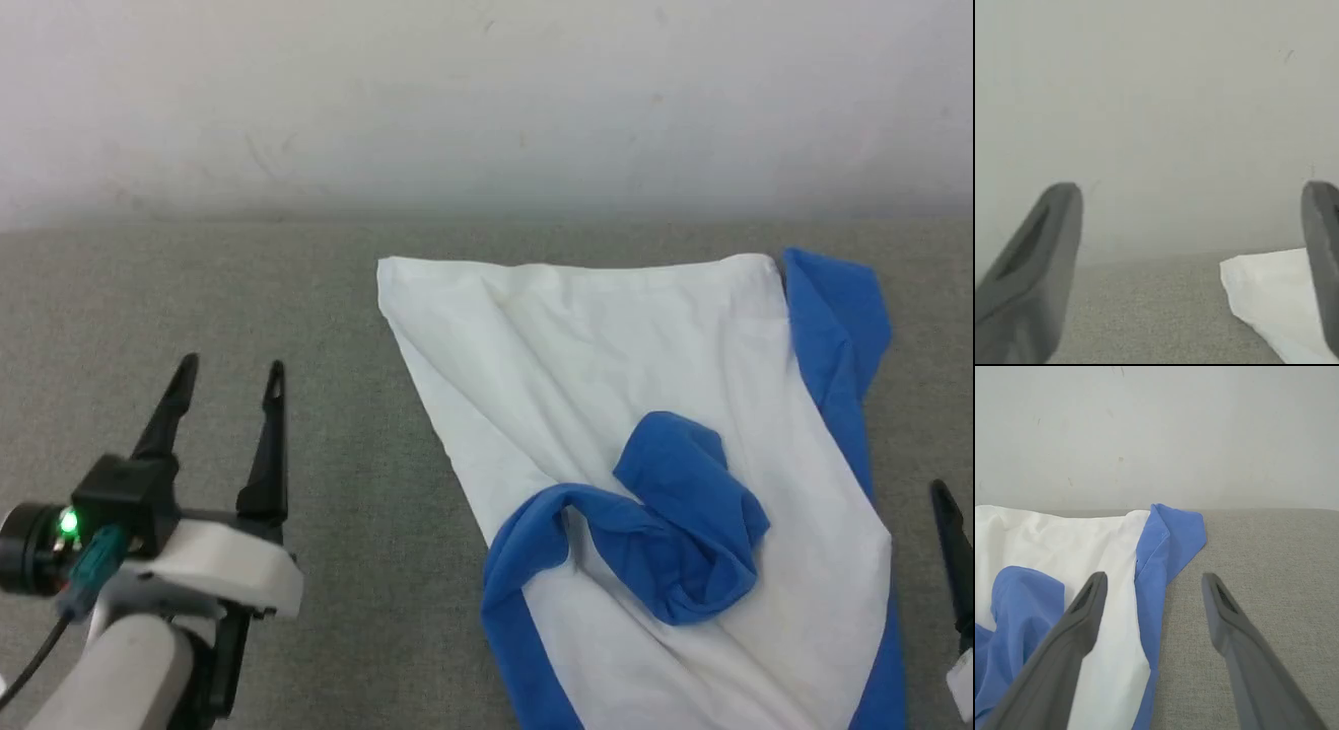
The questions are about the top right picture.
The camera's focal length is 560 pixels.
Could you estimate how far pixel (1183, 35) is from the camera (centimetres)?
The depth is 49.3 centimetres.
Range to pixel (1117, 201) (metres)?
Approximately 0.579 metres.
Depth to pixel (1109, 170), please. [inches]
22.1 inches from the camera.
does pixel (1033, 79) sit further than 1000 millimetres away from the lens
Nope.
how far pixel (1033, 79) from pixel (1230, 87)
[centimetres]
Roughly 18.0 centimetres.
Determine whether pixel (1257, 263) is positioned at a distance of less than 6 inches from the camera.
Nope.
